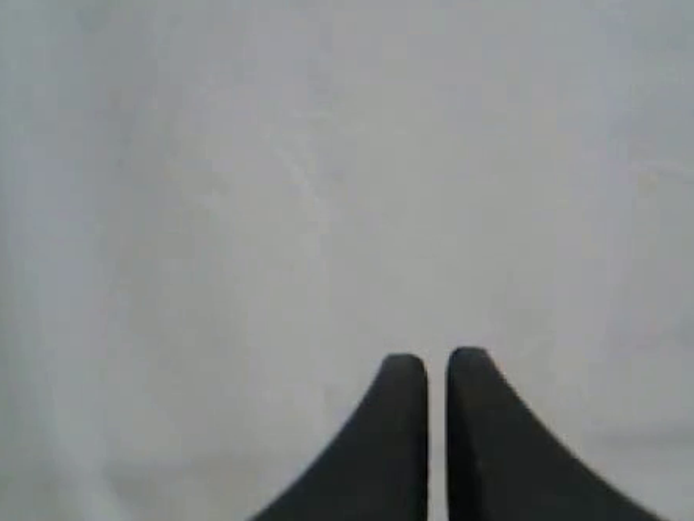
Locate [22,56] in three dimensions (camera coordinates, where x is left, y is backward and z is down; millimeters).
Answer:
(296, -729, -188)

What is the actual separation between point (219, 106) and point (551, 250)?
33.5 centimetres

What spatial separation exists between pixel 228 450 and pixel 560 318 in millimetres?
349

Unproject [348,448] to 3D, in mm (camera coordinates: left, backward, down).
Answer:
(0, -87, 21)

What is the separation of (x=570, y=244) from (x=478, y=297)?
0.324 feet

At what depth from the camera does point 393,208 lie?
2.341 ft

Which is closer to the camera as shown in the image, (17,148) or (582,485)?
(582,485)

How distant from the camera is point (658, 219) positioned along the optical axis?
26.98 inches

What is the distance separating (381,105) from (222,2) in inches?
6.67

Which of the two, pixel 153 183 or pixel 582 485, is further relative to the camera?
pixel 153 183

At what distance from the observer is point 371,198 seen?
2.344ft

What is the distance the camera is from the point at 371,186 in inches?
28.04

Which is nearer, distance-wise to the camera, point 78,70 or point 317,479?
point 317,479

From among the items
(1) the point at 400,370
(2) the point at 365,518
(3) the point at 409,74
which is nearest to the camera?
(2) the point at 365,518

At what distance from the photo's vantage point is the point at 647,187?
2.235ft

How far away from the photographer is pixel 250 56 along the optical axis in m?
0.703

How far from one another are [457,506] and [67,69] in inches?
28.01

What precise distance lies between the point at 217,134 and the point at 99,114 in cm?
11.1

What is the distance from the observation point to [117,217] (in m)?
0.749

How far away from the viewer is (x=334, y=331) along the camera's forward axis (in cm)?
74.4

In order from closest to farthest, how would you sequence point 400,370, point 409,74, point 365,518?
point 365,518
point 400,370
point 409,74

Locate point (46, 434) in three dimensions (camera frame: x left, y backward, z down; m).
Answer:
(0.296, -0.801, 0.171)

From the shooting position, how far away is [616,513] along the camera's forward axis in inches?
2.75
